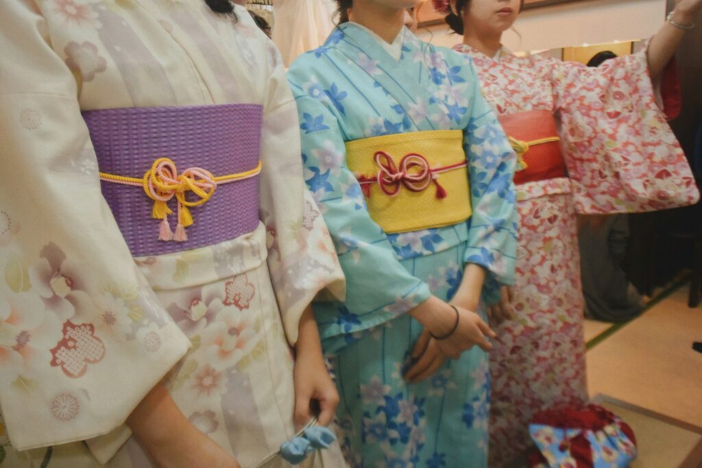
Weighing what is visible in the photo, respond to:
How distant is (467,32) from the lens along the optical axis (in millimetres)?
1752

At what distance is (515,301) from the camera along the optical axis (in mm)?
1665

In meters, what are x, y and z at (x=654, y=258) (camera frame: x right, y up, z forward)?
(1.82, -0.15, 3.22)

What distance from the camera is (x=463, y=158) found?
4.13 ft

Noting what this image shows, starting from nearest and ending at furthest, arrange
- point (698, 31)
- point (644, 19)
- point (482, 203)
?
point (482, 203), point (644, 19), point (698, 31)

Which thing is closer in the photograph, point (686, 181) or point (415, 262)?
point (415, 262)

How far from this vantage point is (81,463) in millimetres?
725

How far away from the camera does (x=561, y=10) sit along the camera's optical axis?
2.66 meters

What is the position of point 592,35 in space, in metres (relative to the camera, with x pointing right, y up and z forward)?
(1.17, 0.96, 2.59)

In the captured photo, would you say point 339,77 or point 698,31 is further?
point 698,31

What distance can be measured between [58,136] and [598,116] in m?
1.61

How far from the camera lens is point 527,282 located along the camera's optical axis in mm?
1660

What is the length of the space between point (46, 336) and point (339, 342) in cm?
56

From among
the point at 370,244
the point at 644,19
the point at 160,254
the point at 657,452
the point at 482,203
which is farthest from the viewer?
the point at 644,19

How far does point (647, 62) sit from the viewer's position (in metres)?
1.71

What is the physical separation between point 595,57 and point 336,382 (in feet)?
7.17

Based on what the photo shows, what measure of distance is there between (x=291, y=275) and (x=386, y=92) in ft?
1.55

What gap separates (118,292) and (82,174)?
6.2 inches

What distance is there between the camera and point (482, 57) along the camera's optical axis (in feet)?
5.62

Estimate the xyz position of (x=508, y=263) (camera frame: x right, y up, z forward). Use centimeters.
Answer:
(37, -7, 125)

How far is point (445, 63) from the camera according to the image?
127cm

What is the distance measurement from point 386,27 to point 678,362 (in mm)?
2118
